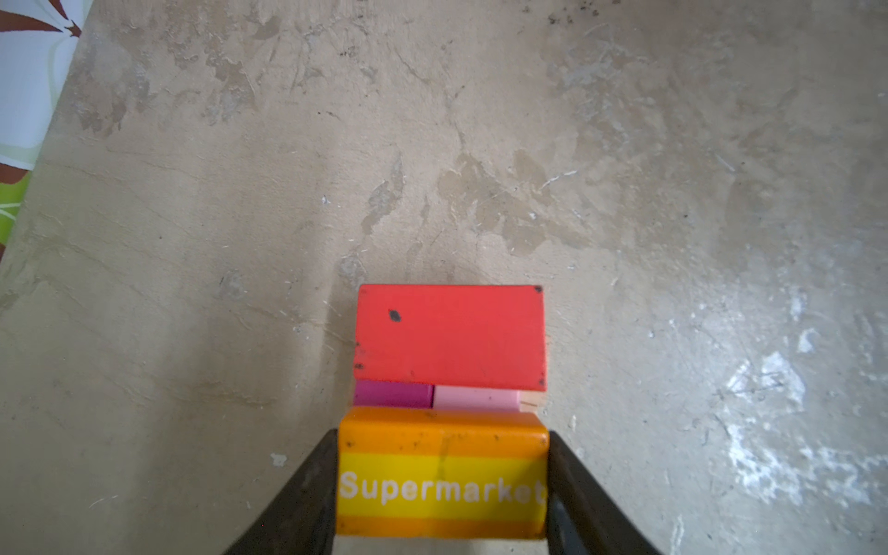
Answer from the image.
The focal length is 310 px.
**Question:** the 3d offset from hand to the red block seen at 436,334 in hand frame
I need it in cm. Tell me briefly.
**Answer:** The red block seen at 436,334 is 0.1 centimeters left, 2.8 centimeters up and 1.8 centimeters forward.

**Question:** What is the current distance between the fingertips and the orange Supermarket block seen at 439,472, in cm? Tell me briefly.
**Answer:** Looks like 1.0 centimeters.

**Question:** What's the move from fingertips to the pale pink block seen at 451,397, per gripper axis, in cm? Tell me briefly.
**Answer:** 0.4 centimeters right, 1.2 centimeters up and 0.9 centimeters forward, relative to the hand.

